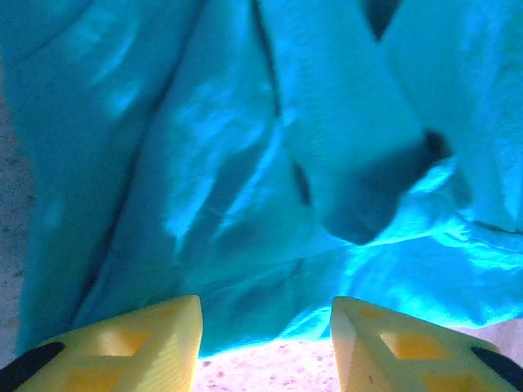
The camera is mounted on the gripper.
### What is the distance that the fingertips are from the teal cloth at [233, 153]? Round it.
About 5 centimetres

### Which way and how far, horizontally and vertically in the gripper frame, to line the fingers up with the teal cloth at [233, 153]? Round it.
1 centimetre left, 4 centimetres up

